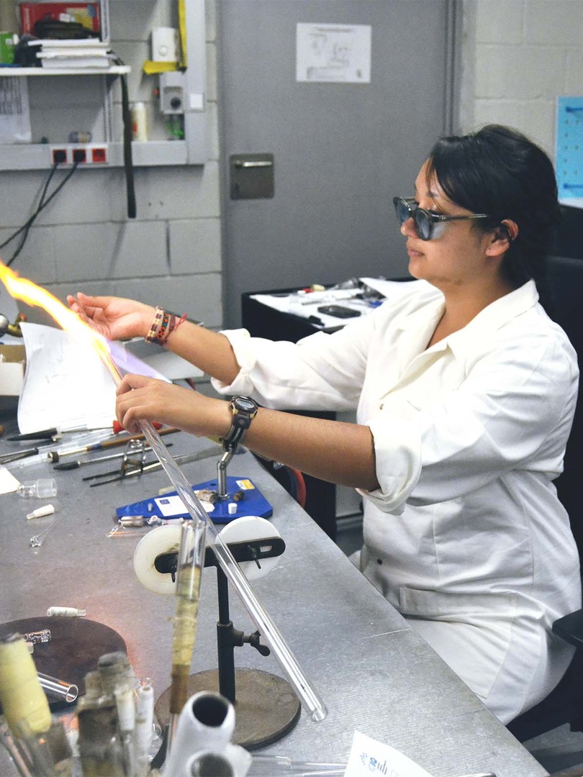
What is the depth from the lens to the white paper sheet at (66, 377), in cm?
210.7
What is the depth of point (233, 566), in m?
0.918
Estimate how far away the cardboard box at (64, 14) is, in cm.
331.1
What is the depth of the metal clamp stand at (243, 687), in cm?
103.9
